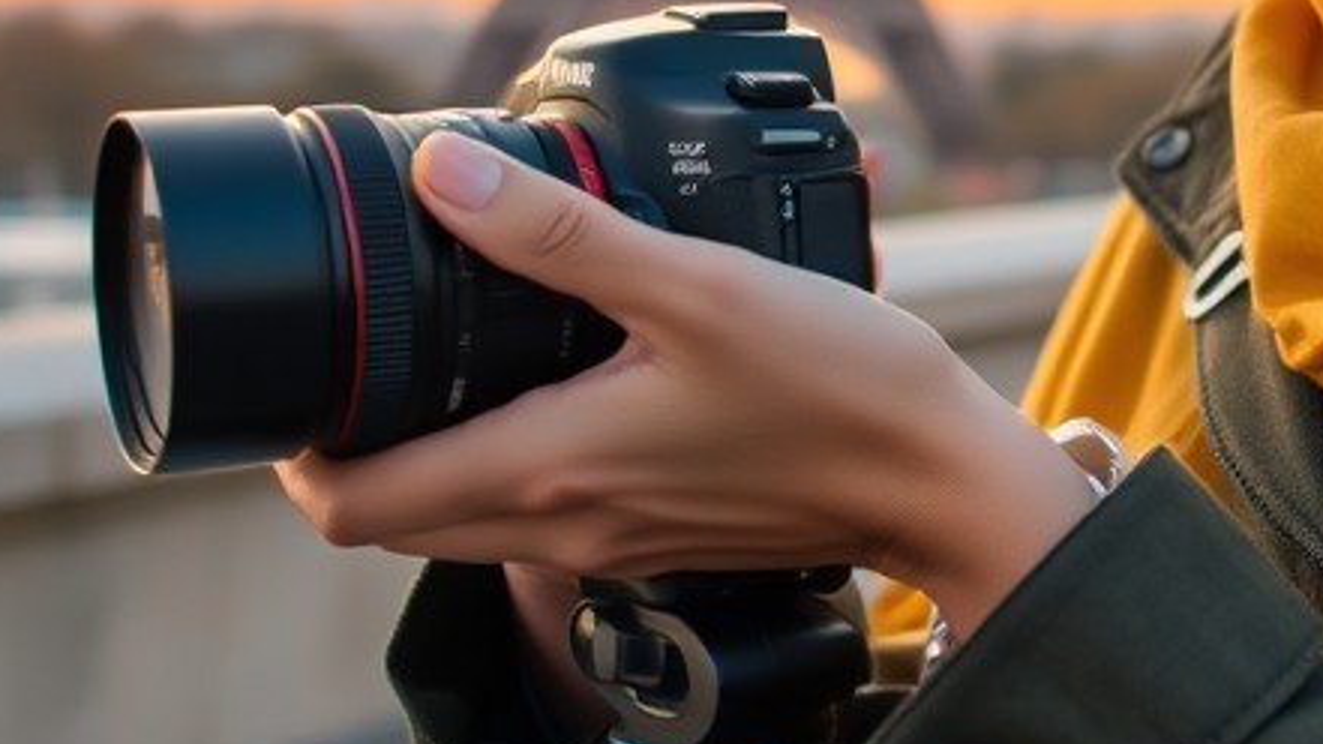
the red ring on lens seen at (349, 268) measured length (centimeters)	8
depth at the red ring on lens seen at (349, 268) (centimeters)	96
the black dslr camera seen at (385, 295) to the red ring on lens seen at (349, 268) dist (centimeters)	1
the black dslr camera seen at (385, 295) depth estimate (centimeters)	96
